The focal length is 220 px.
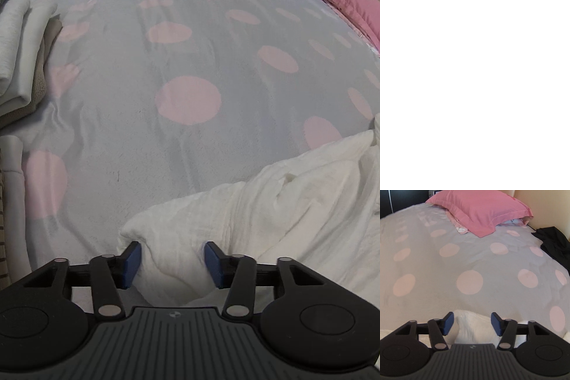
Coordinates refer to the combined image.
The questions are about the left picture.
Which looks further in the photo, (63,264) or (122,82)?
(122,82)

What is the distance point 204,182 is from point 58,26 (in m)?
0.391

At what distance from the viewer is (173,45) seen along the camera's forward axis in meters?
0.264

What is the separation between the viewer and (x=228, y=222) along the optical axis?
16.4cm

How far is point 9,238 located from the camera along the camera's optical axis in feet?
0.424

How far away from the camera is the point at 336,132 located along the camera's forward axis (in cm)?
24.8

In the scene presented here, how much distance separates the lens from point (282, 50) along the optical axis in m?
0.301

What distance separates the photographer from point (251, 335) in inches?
2.02

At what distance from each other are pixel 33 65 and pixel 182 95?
182 mm

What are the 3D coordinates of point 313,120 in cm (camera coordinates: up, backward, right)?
(9.2, -24.7, 16.3)

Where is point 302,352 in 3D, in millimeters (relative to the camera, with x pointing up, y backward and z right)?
(-43, -41, 31)

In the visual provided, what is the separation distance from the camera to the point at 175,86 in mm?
234

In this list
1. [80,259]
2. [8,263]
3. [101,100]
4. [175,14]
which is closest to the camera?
[8,263]

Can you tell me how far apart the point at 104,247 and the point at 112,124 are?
12.1 cm

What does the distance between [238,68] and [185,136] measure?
13.9 centimetres

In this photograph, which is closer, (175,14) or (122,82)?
(122,82)

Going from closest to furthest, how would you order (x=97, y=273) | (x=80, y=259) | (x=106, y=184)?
(x=97, y=273)
(x=80, y=259)
(x=106, y=184)

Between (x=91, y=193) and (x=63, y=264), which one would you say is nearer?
(x=63, y=264)

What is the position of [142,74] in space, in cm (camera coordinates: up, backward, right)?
(14.2, -23.7, -5.5)

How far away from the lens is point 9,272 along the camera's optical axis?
0.117 metres

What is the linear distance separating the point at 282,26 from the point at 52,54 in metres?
0.454

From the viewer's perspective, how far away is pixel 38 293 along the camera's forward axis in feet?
0.192

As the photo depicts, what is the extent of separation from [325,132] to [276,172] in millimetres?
139
